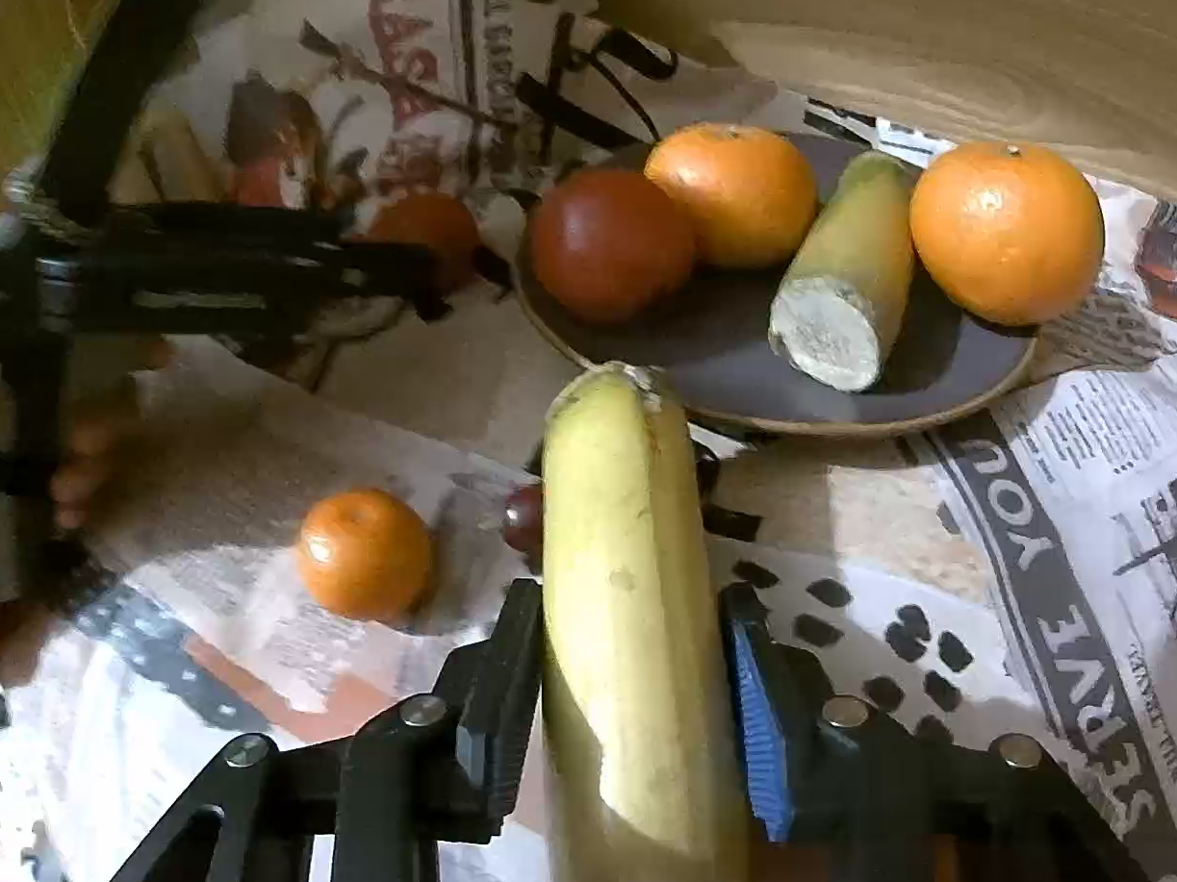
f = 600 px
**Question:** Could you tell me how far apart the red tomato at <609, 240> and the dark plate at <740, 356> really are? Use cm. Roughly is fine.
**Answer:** 5 cm

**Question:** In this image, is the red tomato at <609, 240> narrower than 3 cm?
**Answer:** no

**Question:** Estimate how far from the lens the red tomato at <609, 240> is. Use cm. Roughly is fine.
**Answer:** 16 cm

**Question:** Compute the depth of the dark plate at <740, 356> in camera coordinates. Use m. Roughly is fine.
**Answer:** 0.18 m

